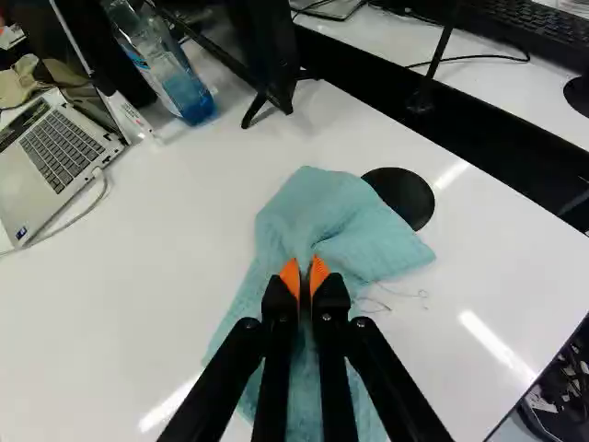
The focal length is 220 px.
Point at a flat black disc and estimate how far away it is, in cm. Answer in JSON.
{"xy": [402, 197], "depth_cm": 24.5}
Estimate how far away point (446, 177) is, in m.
0.247
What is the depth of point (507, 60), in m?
0.299
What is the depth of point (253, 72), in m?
0.276
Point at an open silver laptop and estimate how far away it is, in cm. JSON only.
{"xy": [60, 152], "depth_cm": 38.7}
